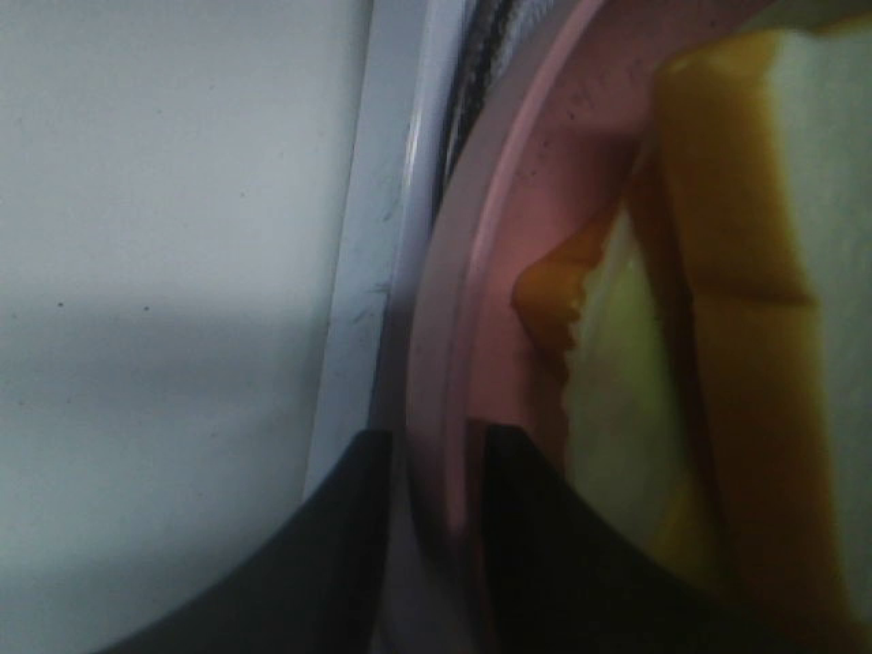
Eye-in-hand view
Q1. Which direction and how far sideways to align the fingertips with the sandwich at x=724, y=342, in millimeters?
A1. right: 48mm

